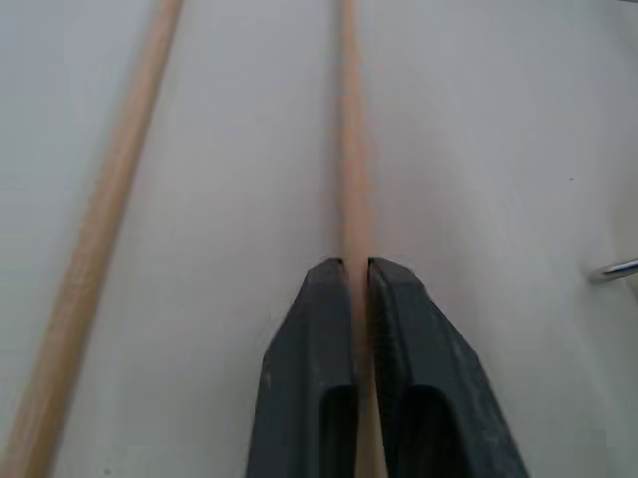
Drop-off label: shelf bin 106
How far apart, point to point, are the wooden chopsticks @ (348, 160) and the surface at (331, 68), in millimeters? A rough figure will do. 34
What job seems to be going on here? The gripper seems to be picking up or placing a thin stick on a pale surface.
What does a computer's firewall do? Blocks unwanted network traffic
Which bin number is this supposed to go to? It should go to shelf bin 106.
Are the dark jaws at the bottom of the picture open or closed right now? They are closed, or nearly so, around a thin stick.
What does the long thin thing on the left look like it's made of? Light brown wood
